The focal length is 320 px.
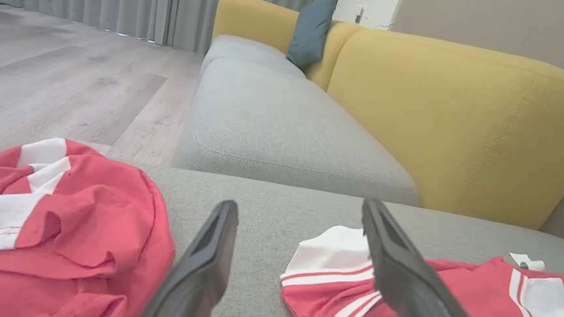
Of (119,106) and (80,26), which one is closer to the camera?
(119,106)

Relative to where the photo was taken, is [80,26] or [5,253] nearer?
[5,253]

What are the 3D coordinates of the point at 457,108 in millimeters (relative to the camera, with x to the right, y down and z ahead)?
(413, -118, 742)

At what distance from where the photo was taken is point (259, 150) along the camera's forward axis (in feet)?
2.115

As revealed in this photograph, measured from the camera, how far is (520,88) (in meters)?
0.624

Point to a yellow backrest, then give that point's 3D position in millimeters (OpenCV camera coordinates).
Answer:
[454, 108], at (411, -119, 749)

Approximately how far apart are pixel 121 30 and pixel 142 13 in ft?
0.912

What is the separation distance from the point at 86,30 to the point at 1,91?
198.0 centimetres

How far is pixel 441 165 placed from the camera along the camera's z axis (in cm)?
74.7

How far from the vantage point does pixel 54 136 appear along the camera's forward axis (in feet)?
3.802

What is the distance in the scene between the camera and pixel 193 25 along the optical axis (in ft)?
11.277

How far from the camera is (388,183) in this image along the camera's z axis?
705 mm

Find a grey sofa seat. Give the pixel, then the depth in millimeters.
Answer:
(271, 121), 756 millimeters

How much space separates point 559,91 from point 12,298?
867 mm

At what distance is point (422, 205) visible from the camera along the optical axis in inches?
30.80

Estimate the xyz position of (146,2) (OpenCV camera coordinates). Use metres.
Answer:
(-1.320, -1.525, 3.281)

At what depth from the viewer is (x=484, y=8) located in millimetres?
1157

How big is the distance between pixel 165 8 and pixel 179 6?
0.479ft

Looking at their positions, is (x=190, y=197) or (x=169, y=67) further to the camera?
(x=169, y=67)
